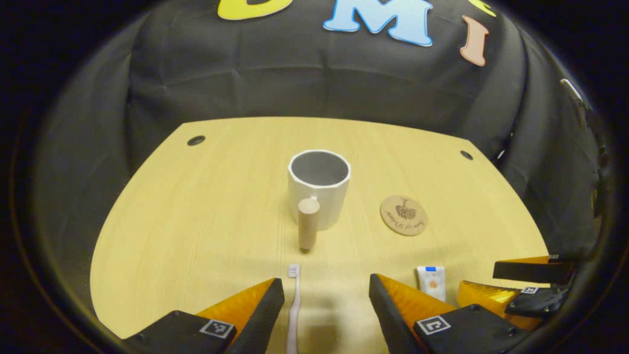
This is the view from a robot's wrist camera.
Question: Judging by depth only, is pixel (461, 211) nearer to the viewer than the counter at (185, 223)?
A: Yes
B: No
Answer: B

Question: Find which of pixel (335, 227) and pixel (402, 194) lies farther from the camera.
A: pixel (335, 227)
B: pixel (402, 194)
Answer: B

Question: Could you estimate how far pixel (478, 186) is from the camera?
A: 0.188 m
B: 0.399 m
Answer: B

